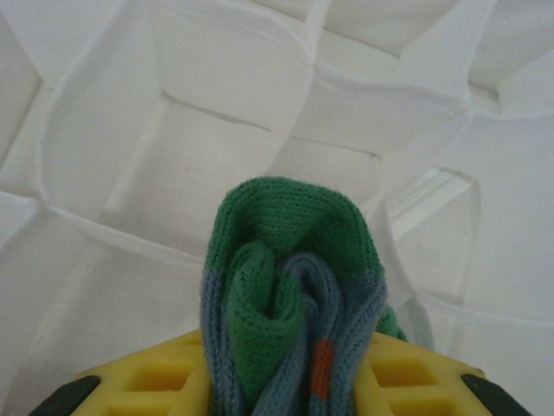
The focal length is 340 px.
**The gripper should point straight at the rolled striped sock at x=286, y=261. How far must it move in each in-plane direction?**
0.1 centimetres right / 3.0 centimetres up

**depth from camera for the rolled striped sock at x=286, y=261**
About 7.4 centimetres

